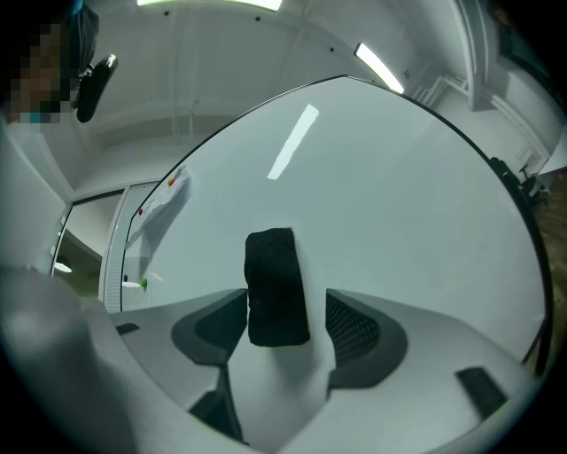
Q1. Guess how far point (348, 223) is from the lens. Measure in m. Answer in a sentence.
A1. From where the picture was taken, point (348, 223) is about 0.136 meters away.

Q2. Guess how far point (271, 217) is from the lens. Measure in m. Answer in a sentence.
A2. From where the picture was taken, point (271, 217) is about 0.171 meters away.

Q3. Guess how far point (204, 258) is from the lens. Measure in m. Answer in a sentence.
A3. From where the picture was taken, point (204, 258) is about 0.188 meters away.

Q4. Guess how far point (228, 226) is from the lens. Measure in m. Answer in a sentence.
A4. From where the picture was taken, point (228, 226) is about 0.193 meters away.

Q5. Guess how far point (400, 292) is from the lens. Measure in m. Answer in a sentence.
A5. From where the picture was taken, point (400, 292) is about 0.094 meters away.

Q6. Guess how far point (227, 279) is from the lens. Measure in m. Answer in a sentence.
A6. From where the picture was taken, point (227, 279) is about 0.161 meters away.

